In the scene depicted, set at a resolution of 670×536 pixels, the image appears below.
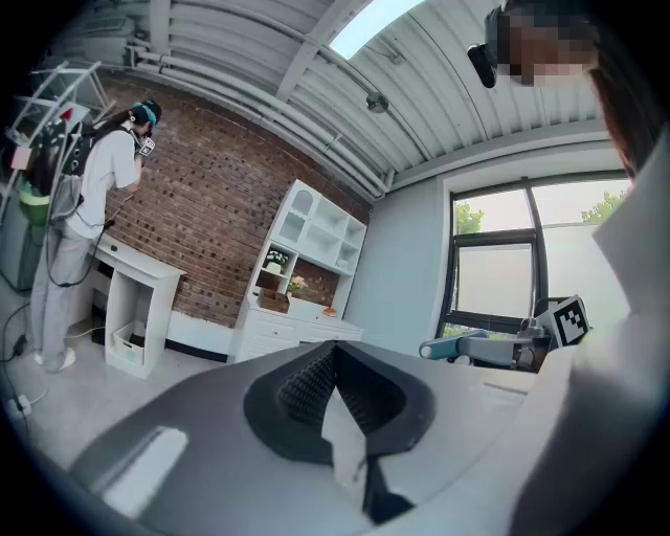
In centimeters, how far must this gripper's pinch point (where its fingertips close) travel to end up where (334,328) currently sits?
121.5

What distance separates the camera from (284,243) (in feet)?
4.410

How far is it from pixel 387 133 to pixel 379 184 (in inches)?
26.13

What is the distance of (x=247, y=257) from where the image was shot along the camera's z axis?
1.453 metres

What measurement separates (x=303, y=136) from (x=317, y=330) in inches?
79.38

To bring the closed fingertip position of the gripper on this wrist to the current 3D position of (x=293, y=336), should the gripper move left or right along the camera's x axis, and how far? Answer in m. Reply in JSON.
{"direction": "left", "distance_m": 0.295}

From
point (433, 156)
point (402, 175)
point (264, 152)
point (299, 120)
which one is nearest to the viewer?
point (299, 120)

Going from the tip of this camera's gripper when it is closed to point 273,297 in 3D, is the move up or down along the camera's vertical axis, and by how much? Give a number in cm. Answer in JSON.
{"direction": "down", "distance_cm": 18.5}

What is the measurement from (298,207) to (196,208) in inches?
38.92

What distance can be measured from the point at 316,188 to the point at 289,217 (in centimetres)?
77.8

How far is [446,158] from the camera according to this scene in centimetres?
151.6

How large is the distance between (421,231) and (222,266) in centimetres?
216.3

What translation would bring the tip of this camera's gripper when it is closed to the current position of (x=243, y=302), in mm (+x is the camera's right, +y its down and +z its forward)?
(-826, 285, 1172)

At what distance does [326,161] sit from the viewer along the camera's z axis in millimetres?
1832

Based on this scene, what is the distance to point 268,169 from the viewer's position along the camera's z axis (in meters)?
1.535

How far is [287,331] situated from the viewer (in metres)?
1.005

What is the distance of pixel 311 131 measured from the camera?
1.514m

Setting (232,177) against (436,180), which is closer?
(232,177)

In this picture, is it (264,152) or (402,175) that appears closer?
(264,152)

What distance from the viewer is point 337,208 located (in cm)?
171.5

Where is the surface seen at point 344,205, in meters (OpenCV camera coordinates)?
(0.148, -0.843, 2.178)

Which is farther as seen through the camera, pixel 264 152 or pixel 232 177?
pixel 264 152

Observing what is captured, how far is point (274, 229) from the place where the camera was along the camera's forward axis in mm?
1295

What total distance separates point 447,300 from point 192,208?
104.67 inches

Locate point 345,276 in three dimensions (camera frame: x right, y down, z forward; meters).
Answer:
(0.138, 0.152, 1.901)

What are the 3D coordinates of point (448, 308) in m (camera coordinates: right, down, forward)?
(1.172, 0.453, 1.388)

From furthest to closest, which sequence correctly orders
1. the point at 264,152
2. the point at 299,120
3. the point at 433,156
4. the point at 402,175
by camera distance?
1. the point at 402,175
2. the point at 433,156
3. the point at 264,152
4. the point at 299,120
